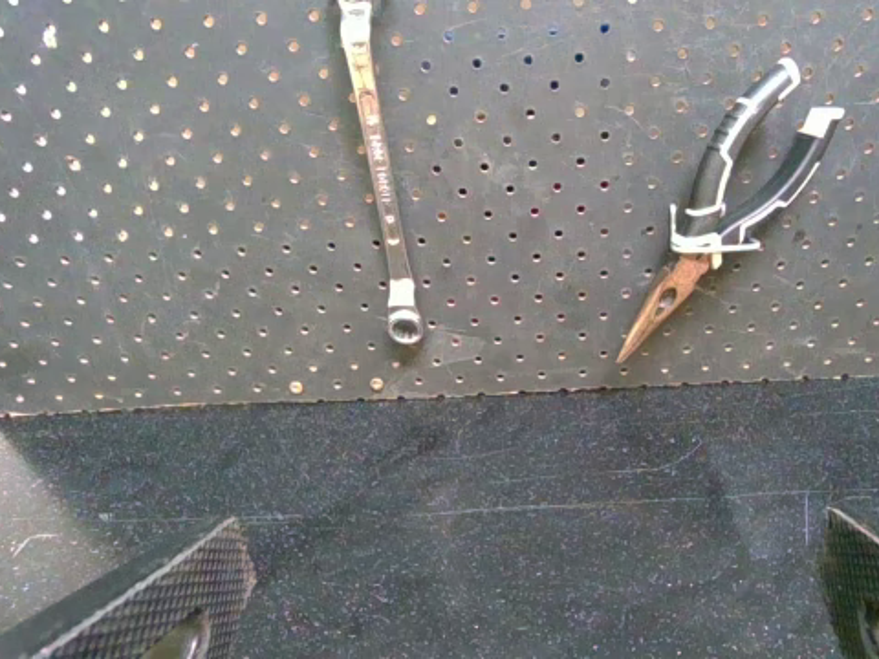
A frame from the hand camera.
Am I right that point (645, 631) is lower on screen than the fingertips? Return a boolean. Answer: True.
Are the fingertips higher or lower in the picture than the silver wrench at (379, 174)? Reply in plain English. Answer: In the picture, the fingertips appear lower than the silver wrench at (379, 174).
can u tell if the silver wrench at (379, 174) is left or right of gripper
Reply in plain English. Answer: The silver wrench at (379, 174) lies to the gripper's left.
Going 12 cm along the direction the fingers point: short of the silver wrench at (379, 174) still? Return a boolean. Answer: True
